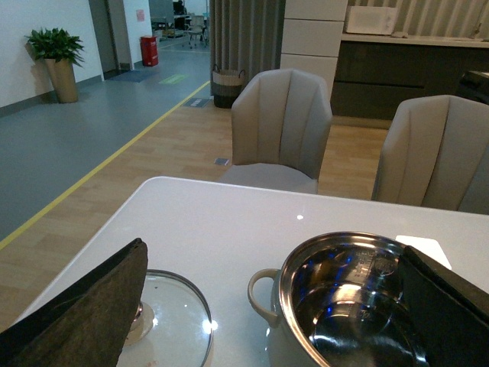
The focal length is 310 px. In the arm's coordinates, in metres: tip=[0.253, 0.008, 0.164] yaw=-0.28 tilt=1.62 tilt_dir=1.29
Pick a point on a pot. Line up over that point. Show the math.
Pot: pixel (338, 313)
Spot straight below the gripper: below the image
Gap right in the image ~ 0.138 m
Gap up in the image ~ 0.225 m
Image right, in the arm's axes = (cos(yaw), sin(yaw)) = (cos(-0.28), sin(-0.28)) = (0.961, -0.276)
Image up, in the arm's axes = (-sin(yaw), cos(yaw)) = (0.276, 0.961)
Move = gap right * image right + gap up * image up = 0.138 * (0.961, -0.276) + 0.225 * (0.276, 0.961) = (0.195, 0.178) m
New position = tip + move = (0.253, 0.008) + (0.195, 0.178) = (0.448, 0.186) m
Distance to move = sqrt(0.195**2 + 0.178**2) = 0.264 m
Already lined up (within 0.02 m)? 0.264 >= 0.02, so no
